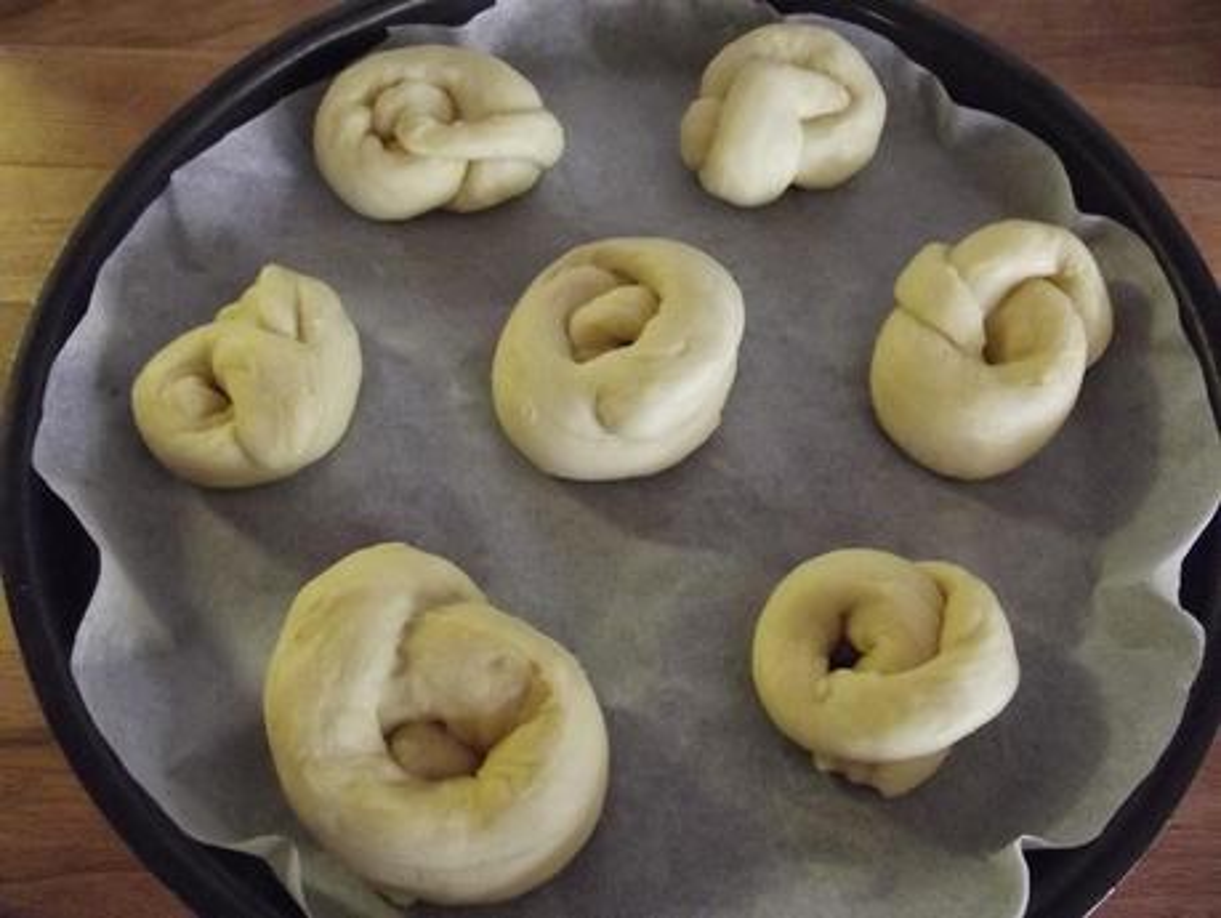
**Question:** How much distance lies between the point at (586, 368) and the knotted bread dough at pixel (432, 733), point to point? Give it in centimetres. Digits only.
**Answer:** 10.7

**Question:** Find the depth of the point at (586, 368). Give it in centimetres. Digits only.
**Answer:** 59.6

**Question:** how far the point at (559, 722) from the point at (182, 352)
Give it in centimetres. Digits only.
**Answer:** 15.3

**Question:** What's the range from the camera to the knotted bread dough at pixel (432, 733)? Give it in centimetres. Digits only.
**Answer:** 55.1

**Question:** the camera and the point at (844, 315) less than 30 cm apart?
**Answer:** nope

